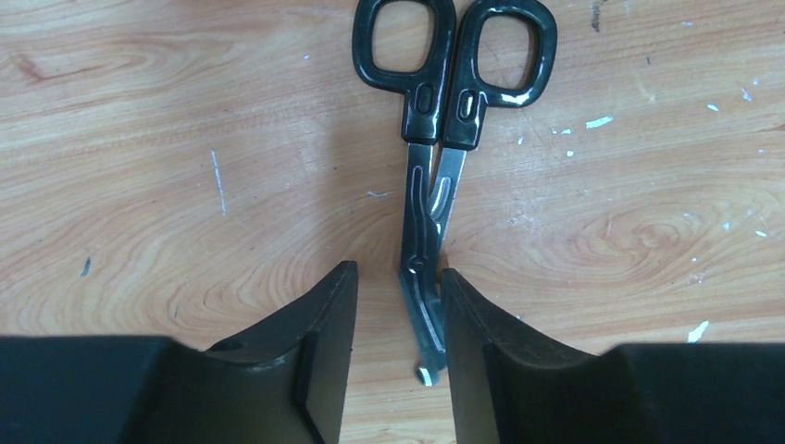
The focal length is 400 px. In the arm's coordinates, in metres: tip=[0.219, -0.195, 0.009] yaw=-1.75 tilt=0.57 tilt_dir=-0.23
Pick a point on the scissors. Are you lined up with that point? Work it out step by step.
Scissors: pixel (445, 90)
Going straight down, the gripper lands at: (397, 275)
Error right in the image ≈ 0.016 m
Error up in the image ≈ 0.066 m
Image right, in the arm's axes = (cos(yaw), sin(yaw)) = (cos(-1.75), sin(-1.75)) = (-0.178, -0.984)
Image up, in the arm's axes = (-sin(yaw), cos(yaw)) = (0.984, -0.178)
Move = error right × image right + error up × image up = 0.016 × (-0.178, -0.984) + 0.066 × (0.984, -0.178) = (0.062, -0.027) m
Goal = tip + move = (0.219, -0.195) + (0.062, -0.027) = (0.281, -0.222) m
Distance to move = √(0.062² + (-0.027)²) = 0.068 m
Lined up (within 0.02 m)? 0.068 ≥ 0.02, so no
